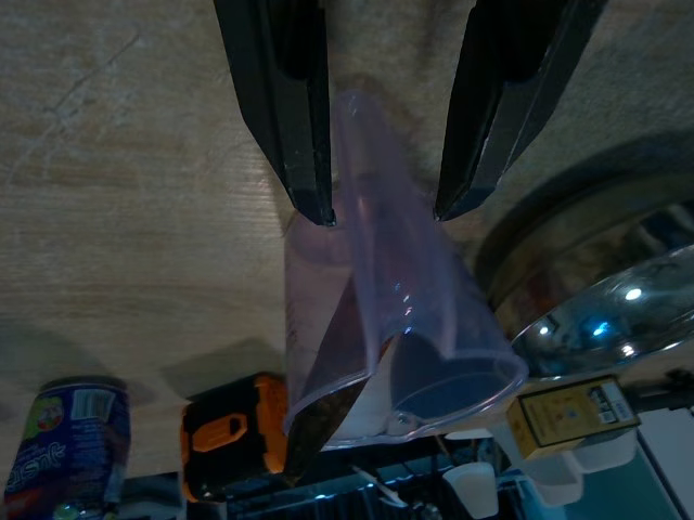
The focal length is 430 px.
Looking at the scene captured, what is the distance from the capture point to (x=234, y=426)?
0.328m

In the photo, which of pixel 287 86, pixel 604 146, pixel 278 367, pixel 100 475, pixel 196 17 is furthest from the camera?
pixel 278 367

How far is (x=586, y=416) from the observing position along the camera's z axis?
21.70 inches

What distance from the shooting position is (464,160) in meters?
0.089

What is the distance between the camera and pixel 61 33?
12.7cm

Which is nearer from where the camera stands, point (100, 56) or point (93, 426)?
point (100, 56)

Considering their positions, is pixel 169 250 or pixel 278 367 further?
pixel 278 367

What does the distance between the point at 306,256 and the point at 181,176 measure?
61 mm

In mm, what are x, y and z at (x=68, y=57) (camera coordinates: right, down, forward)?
(-86, -64, 133)

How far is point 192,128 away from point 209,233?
0.060 m

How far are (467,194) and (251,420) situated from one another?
0.943 feet

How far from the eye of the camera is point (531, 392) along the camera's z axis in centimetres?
57.1

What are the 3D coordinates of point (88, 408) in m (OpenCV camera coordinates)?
(-0.176, 0.097, 0.292)

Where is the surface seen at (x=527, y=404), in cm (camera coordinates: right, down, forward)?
(23.1, 18.0, 56.2)

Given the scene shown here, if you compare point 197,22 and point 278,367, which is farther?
point 278,367

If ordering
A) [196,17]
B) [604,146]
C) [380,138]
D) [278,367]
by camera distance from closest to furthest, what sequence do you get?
[196,17], [380,138], [604,146], [278,367]

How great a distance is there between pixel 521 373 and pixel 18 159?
207 mm

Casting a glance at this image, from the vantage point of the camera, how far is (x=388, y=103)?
0.551 feet

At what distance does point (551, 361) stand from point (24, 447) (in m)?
0.346

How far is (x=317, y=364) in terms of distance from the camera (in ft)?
0.494

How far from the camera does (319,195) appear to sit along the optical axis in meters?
0.095

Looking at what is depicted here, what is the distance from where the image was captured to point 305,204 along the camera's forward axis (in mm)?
97
